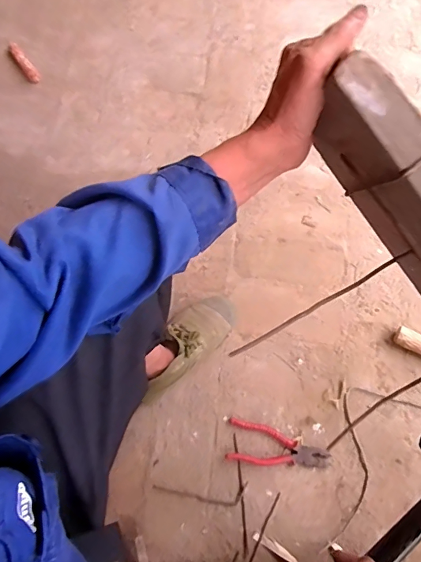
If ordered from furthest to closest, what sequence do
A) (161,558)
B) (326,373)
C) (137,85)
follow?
(137,85)
(326,373)
(161,558)

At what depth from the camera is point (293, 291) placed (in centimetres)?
88.0

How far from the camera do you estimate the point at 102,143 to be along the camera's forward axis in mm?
1026

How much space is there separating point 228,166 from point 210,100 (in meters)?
0.767

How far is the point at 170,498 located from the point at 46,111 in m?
0.928

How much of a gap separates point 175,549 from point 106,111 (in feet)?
3.111

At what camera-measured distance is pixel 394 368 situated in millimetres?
839

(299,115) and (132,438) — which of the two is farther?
(132,438)

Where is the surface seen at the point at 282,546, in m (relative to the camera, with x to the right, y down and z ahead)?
(0.126, 0.460, 0.753)

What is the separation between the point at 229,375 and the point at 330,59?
25.00 inches

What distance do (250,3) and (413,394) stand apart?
1.036 meters

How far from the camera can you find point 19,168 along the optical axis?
1.012 metres

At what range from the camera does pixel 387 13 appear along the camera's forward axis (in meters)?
1.146

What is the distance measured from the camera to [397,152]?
323 millimetres

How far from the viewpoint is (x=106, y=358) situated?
1.470 feet

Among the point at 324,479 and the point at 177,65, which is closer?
the point at 324,479

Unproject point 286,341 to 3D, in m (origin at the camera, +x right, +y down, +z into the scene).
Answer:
(0.156, 0.124, 0.883)

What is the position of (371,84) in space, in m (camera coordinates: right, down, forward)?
(0.120, -0.146, 0.323)

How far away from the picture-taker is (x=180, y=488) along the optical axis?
785 millimetres

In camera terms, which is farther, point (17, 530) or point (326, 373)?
point (326, 373)

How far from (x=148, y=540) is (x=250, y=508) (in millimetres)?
185

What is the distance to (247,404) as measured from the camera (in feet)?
2.729

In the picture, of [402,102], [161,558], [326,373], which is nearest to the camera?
[402,102]
